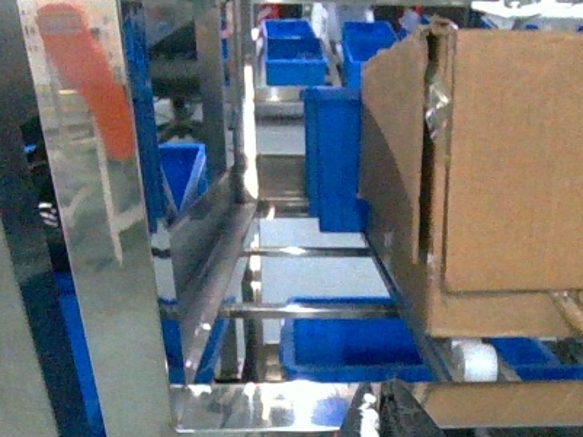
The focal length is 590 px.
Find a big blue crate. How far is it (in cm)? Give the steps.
Position in the image: (330, 106)
Endpoints: (331, 87), (334, 231)
Span in the image = √((334 - 331)² + (231 - 87)²) = 144 px
Physical span ≈ 18.5 cm
Distance from the camera = focal length × physical span / span in the image = 590 × 18.5 / 144 = 75.8 cm
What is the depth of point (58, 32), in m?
0.221
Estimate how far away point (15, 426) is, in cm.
29.7
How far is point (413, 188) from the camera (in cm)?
38.7
